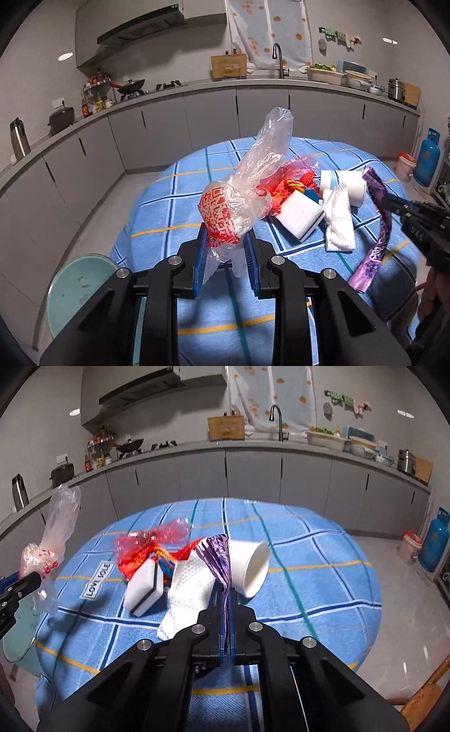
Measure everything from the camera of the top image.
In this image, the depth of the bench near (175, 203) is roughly 308 mm.
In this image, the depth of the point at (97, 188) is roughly 1237 mm.
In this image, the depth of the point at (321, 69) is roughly 1150 mm.
